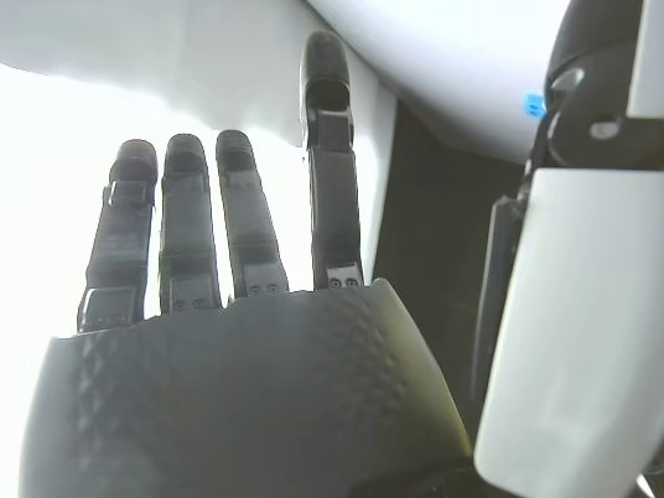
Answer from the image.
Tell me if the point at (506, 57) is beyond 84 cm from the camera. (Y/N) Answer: N.
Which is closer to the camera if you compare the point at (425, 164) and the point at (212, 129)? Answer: The point at (212, 129) is closer to the camera.
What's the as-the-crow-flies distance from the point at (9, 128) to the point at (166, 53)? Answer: About 13.7 cm.
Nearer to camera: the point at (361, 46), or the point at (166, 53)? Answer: The point at (166, 53) is closer to the camera.
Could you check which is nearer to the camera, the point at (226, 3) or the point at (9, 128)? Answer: The point at (9, 128), by the look of it.
